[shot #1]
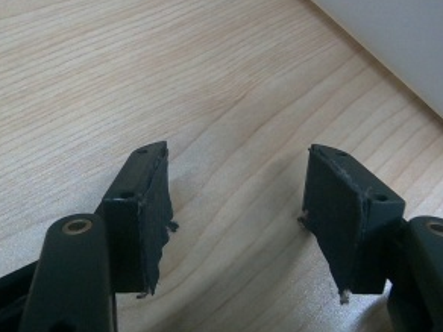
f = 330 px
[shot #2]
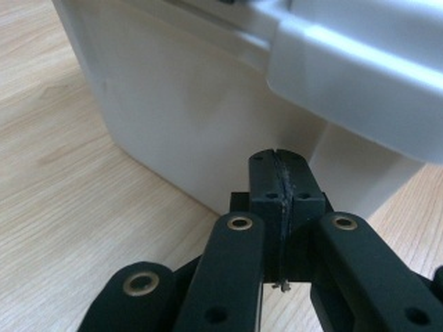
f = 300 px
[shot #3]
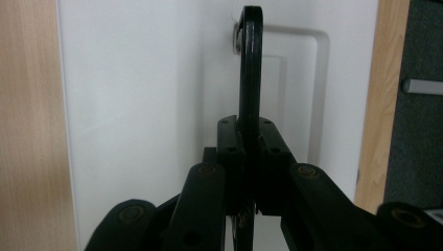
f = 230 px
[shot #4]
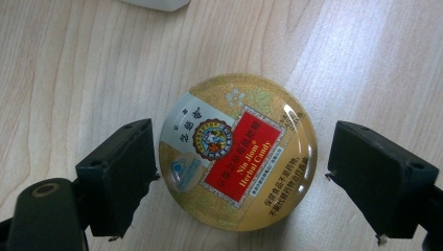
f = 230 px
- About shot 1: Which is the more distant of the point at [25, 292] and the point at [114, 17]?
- The point at [114, 17] is deeper.
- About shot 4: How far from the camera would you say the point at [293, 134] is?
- It's roughly 3.2 inches from the lens.
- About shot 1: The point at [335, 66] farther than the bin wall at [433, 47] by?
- It's 1.0 inches deeper.
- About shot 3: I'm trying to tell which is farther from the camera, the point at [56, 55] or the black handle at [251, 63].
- The point at [56, 55] sits farther back.
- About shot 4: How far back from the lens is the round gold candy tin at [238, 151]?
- Around 3.3 inches.
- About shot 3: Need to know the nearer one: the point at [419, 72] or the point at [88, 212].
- That would be the point at [88, 212].
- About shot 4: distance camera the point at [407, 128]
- Estimated at 4.7 inches.
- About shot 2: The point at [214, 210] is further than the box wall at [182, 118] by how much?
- The point at [214, 210] is farther by 2.0 inches.
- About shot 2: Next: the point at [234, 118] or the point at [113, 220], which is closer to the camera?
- The closer one is the point at [234, 118].
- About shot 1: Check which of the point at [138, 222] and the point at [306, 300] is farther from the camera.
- The point at [306, 300] is further.
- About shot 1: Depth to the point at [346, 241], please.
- 3.0 inches.
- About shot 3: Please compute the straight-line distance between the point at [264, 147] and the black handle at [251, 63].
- Estimated: 1.3 inches.
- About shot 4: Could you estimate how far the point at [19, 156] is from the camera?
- 5.2 inches or so.
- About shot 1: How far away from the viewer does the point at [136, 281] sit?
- Approximately 2.9 inches.
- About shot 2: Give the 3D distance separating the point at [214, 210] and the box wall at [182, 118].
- About 2.8 inches, straight-line.
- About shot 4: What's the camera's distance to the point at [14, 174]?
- About 5.2 inches.
